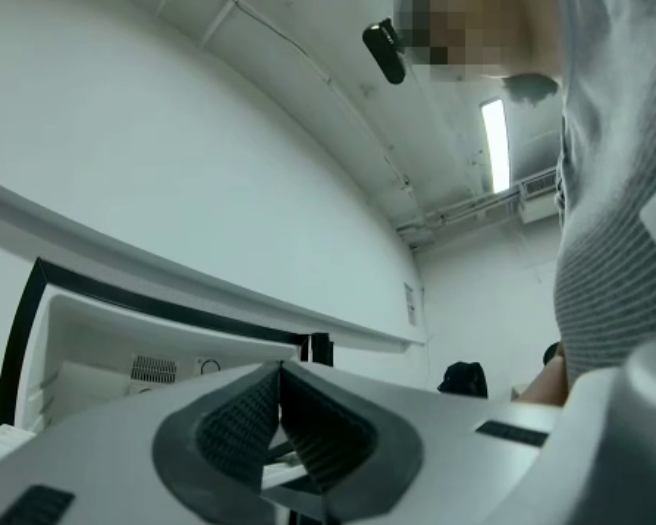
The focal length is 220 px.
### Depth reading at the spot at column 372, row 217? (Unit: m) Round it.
Approx. 2.7 m

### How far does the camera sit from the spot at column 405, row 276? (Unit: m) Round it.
Approx. 3.1 m

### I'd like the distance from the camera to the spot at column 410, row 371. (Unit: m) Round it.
Approx. 2.7 m

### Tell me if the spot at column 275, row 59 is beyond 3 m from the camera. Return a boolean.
False

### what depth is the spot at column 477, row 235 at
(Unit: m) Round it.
Approx. 3.4 m

